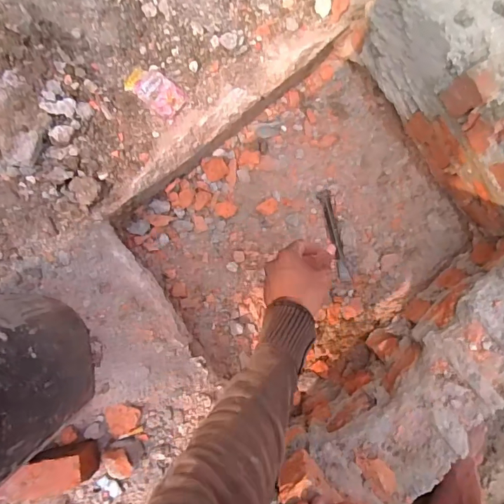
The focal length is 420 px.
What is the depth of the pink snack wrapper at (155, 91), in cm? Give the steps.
Edge pixels: (132, 71), (179, 111)
True span ≈ 9.2 cm
Span in the image = √((179 - 132)² + (111 - 71)²) = 62 px
Depth = focal length · true span / span in the image = 420 · 9.2 / 62 = 62.3 cm
